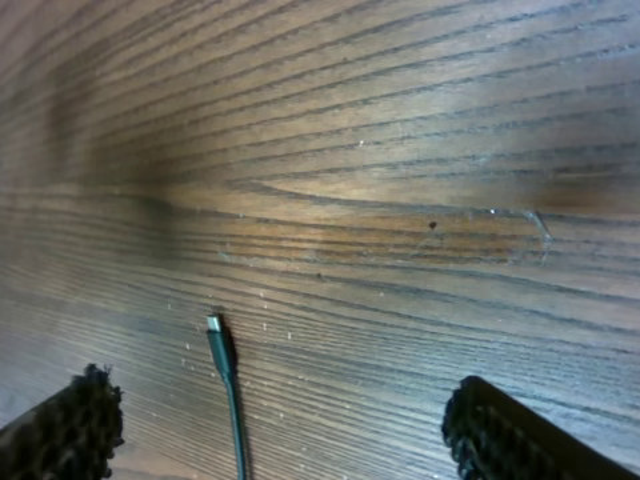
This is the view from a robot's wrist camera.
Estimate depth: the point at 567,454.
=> 2.5 inches
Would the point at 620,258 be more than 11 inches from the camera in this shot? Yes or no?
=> no
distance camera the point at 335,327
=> 7.0 inches
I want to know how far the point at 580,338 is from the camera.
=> 5.5 inches
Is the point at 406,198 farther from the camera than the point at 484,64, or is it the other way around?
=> the point at 406,198
